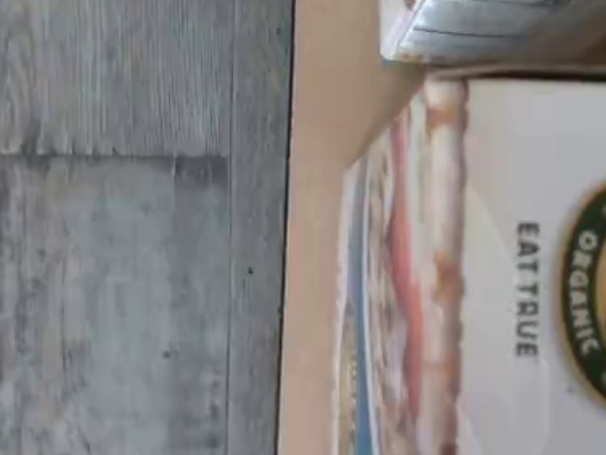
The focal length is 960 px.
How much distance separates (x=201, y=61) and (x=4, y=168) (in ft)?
0.30

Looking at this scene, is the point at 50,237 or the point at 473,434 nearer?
the point at 473,434

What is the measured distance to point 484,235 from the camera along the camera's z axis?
120 mm

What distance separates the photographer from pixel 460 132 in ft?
0.39

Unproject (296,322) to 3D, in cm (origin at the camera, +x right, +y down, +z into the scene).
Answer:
(-0.2, 3.2, 32.6)

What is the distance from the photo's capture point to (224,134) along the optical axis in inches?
15.93

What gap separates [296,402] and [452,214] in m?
0.21

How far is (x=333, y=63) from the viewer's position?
32.4cm

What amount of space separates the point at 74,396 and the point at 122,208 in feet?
0.25

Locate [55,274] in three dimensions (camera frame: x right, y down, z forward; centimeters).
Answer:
(-9.9, 1.9, 40.5)

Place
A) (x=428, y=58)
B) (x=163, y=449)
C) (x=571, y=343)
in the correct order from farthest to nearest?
(x=163, y=449)
(x=428, y=58)
(x=571, y=343)

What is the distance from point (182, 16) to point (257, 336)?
13.6 centimetres

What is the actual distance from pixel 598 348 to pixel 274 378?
291mm

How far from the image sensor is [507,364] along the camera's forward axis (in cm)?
12.0

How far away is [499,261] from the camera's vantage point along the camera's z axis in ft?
0.39

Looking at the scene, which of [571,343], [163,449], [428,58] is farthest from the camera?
[163,449]

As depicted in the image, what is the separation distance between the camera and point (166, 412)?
0.40 meters

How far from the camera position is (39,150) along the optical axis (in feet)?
1.33

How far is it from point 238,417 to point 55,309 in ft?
0.28

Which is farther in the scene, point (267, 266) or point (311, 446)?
point (267, 266)

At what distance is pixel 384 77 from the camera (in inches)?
12.73

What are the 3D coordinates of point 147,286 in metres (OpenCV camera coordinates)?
(-0.063, 0.024, 0.404)

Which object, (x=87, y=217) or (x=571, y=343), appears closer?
(x=571, y=343)
